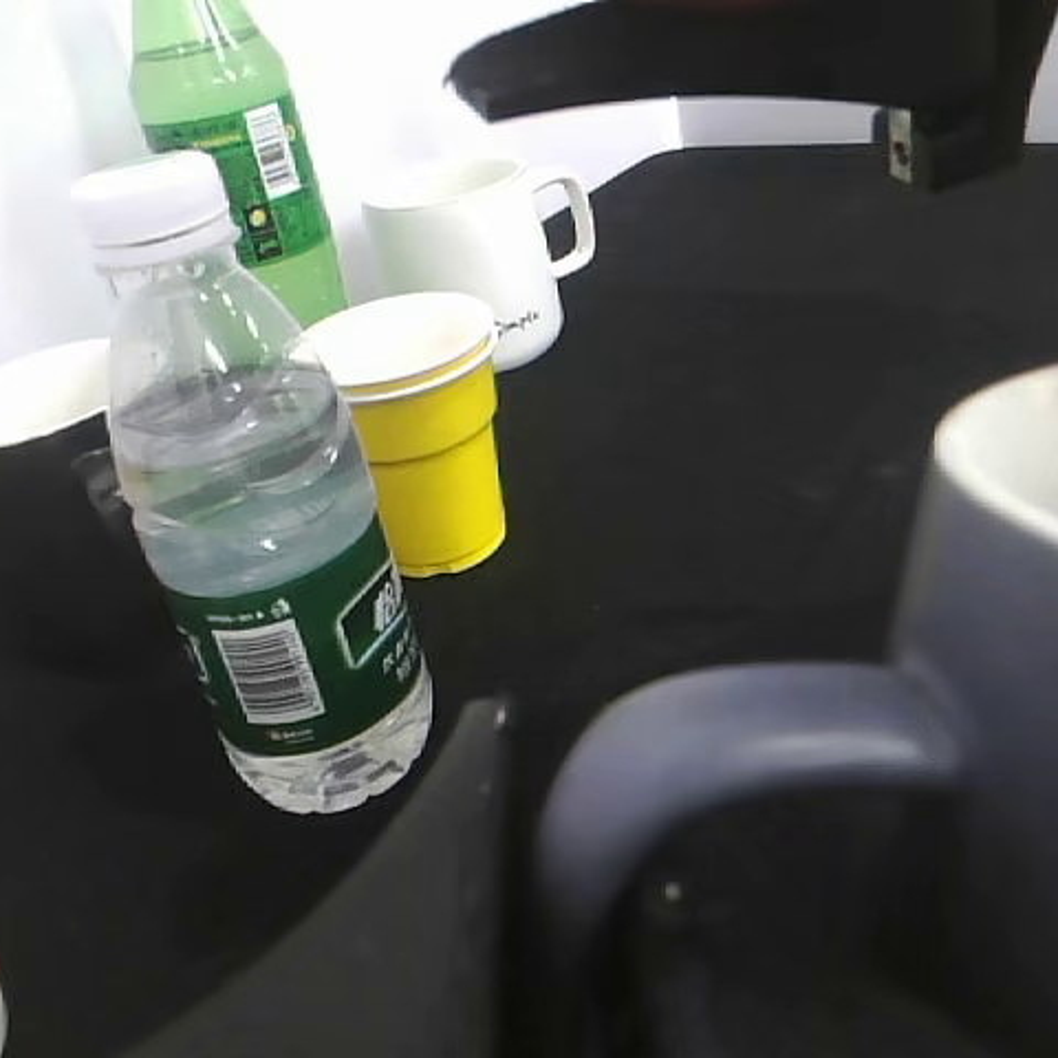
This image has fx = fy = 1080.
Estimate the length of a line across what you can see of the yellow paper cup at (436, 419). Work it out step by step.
Physical span ~ 10.4 cm
Opposite edges: (390, 298), (489, 555)
Span in the image = sqrt((489 - 390)**2 + (555 - 298)**2) = 275 px
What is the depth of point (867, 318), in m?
0.51
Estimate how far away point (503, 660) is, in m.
0.34
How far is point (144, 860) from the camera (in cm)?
28.8
